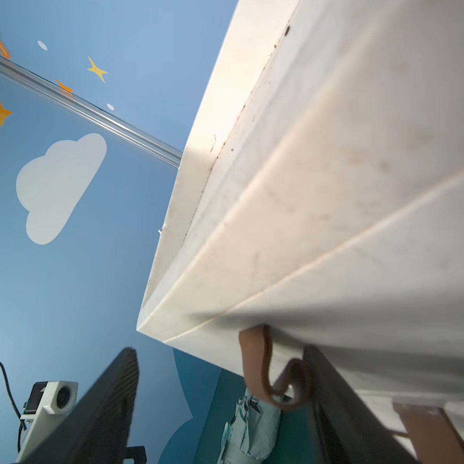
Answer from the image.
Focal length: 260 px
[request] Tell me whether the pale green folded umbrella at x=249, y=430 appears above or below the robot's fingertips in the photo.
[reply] below
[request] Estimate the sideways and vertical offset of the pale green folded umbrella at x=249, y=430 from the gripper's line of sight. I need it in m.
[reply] right 0.048 meters, down 0.314 meters
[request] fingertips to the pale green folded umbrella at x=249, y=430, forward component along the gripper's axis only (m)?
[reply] 0.139 meters
